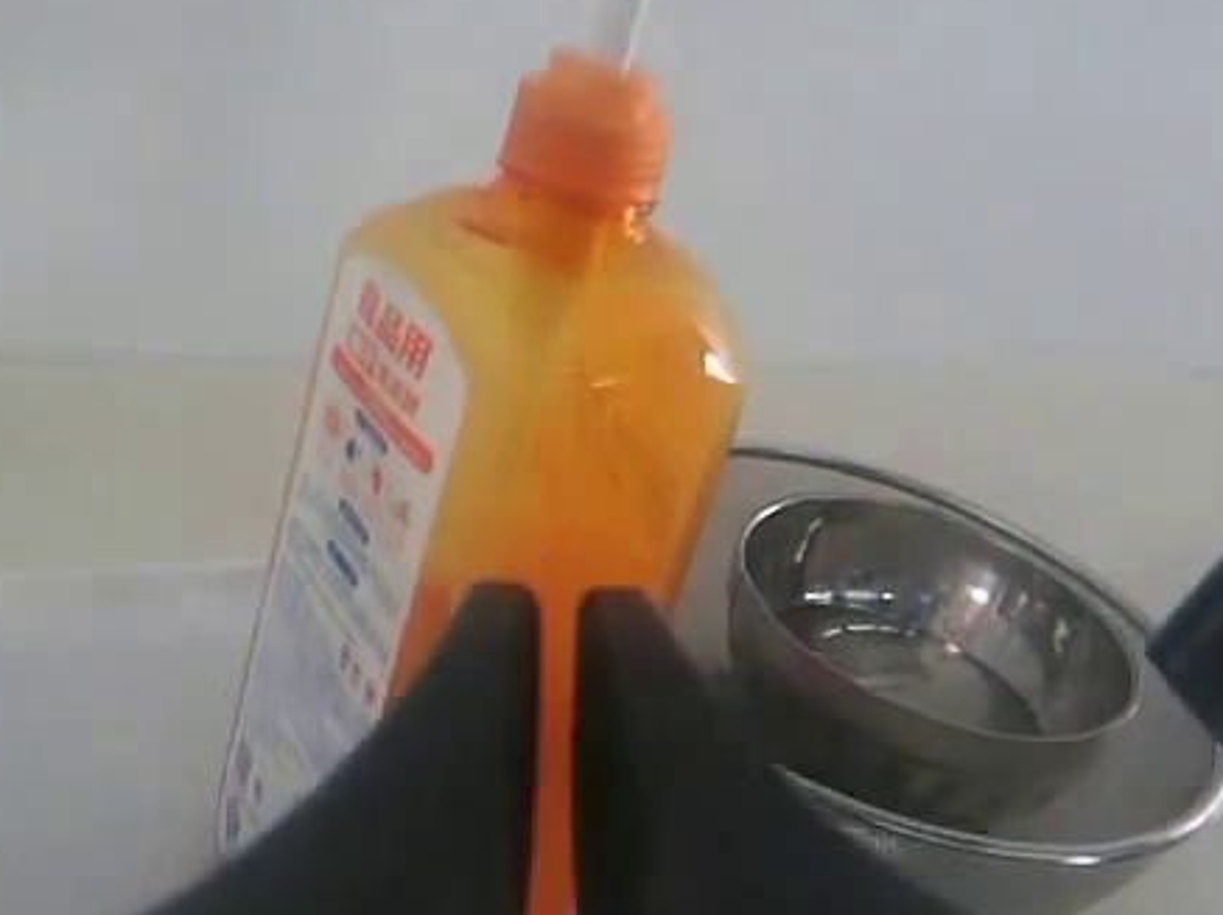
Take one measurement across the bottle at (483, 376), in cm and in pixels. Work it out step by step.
Actual size ≈ 9.7 cm
Opposite edges: (323, 335), (732, 440)
Apparent size = √((732 - 323)² + (440 - 335)²) = 422 px
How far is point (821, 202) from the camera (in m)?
0.770
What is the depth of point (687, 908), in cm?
6.7
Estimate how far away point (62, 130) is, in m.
0.595
